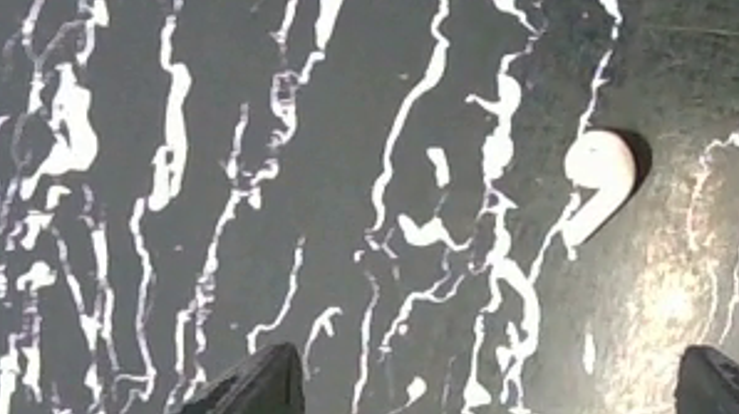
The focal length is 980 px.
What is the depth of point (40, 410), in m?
0.390
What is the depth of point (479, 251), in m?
0.279
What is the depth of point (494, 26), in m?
0.270
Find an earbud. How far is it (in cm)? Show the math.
Pixel: (601, 164)
Endpoints: (598, 227), (601, 131)
Apparent size = sqrt((601 - 598)^2 + (227 - 131)^2) = 96 px
Actual size: about 2.5 cm
Depth = focal length * actual size / apparent size = 980 * 2.5 / 96 = 25.5 cm
